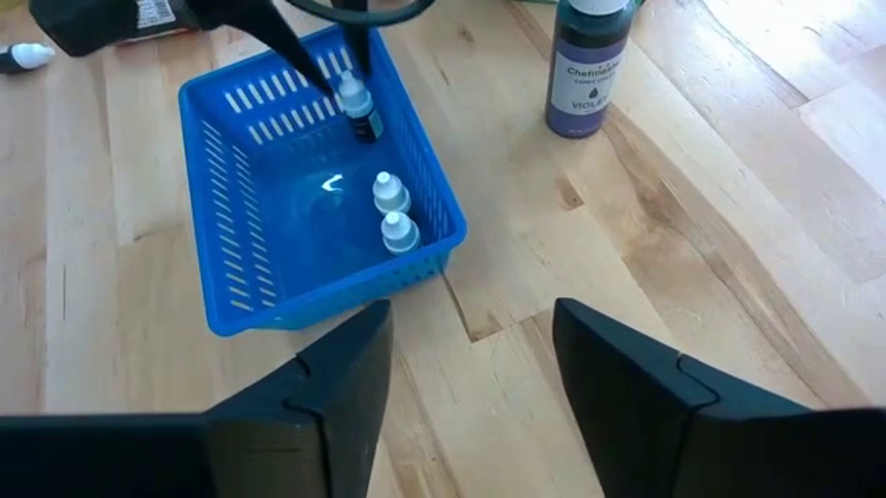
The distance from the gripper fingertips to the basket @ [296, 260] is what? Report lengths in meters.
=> about 0.171 m
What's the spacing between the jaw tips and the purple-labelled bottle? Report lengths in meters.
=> about 0.172 m
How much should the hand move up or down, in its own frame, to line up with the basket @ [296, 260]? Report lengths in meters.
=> down: 0.041 m
